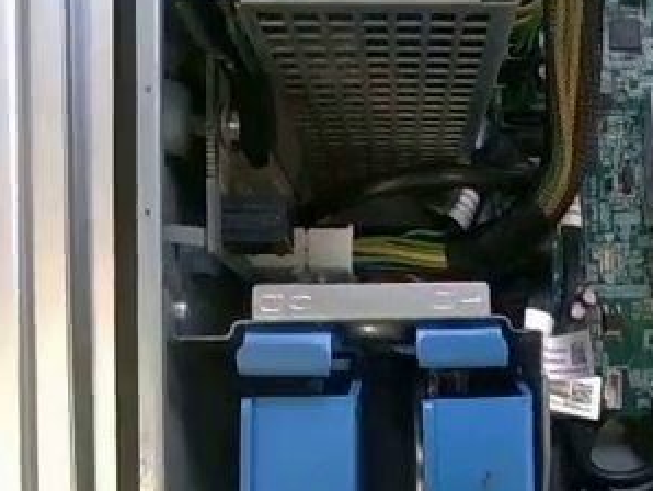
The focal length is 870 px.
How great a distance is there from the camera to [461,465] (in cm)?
15.5

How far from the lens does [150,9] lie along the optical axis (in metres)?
0.158

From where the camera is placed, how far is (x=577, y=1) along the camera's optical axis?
224 millimetres

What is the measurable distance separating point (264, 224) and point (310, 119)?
60 millimetres

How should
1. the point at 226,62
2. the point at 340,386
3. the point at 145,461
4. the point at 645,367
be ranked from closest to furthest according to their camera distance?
the point at 145,461 → the point at 340,386 → the point at 226,62 → the point at 645,367

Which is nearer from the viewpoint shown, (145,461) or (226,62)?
(145,461)

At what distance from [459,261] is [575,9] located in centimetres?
7.2

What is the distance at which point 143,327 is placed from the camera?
14.9 centimetres

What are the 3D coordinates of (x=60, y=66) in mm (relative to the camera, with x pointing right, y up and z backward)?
(-97, 65, -345)

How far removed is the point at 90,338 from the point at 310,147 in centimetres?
12.9

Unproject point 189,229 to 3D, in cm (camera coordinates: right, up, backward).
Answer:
(-2.5, 0.3, -17.0)

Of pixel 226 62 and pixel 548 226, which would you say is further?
pixel 548 226

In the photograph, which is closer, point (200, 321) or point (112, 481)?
point (200, 321)

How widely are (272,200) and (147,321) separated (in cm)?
4.4

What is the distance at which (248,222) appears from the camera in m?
0.181

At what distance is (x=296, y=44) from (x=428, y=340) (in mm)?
67

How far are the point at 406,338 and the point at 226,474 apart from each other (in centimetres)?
4.7

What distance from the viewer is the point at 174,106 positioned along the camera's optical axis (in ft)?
0.545

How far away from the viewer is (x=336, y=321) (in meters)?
0.161

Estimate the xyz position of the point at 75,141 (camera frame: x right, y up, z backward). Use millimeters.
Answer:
(-91, 37, -340)

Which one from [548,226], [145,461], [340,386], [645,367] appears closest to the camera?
[145,461]

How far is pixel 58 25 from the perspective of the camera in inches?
13.66

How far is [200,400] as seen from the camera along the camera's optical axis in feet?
0.539
